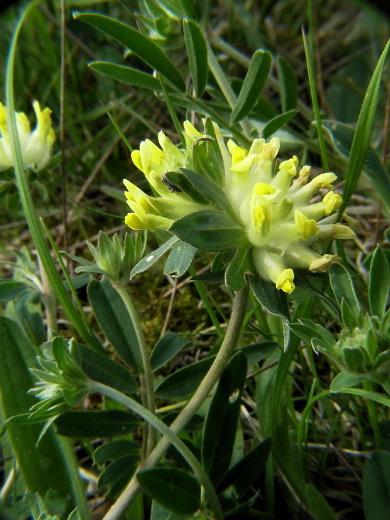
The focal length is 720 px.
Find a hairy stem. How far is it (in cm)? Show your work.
Position in the image: (144, 363)
Opposite edges: (123, 285), (147, 456)
Span in pixels = sqrt((147 - 123)**2 + (456 - 285)**2) = 173 px
Actual span ~ 3.2 cm
Depth = focal length * actual span / span in pixels = 720 * 3.2 / 173 = 13.3 cm
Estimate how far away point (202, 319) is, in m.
0.171
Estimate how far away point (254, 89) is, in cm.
14.3
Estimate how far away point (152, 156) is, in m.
0.118
